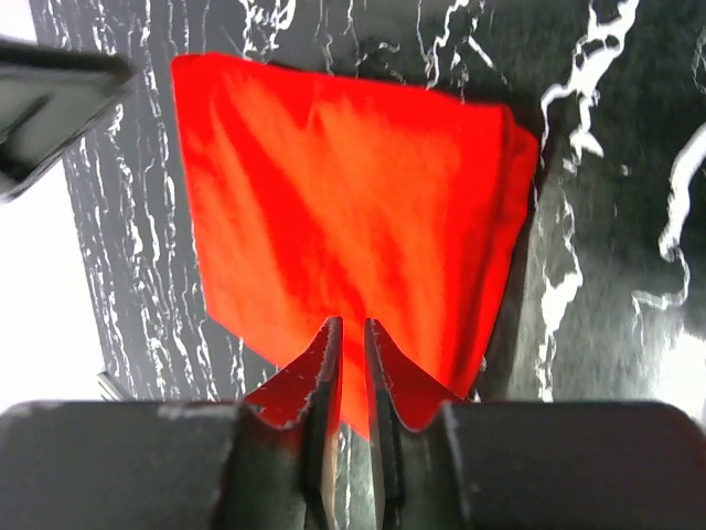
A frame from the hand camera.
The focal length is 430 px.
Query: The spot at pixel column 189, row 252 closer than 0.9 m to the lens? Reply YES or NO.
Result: YES
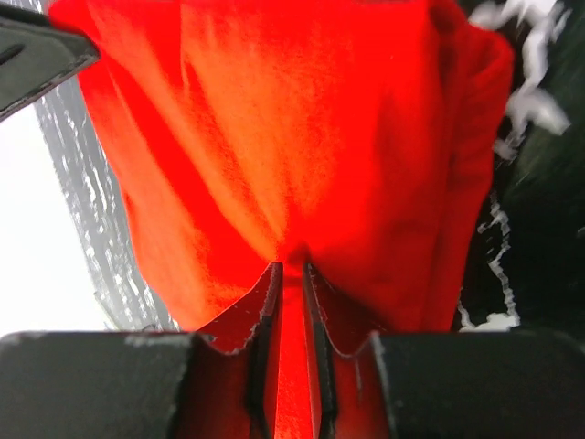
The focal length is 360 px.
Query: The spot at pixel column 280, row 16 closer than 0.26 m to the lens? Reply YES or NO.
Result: YES
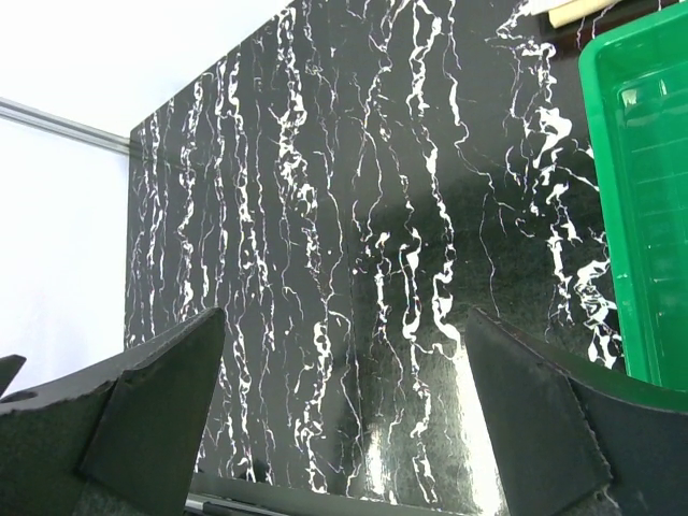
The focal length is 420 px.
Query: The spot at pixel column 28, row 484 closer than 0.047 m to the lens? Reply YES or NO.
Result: NO
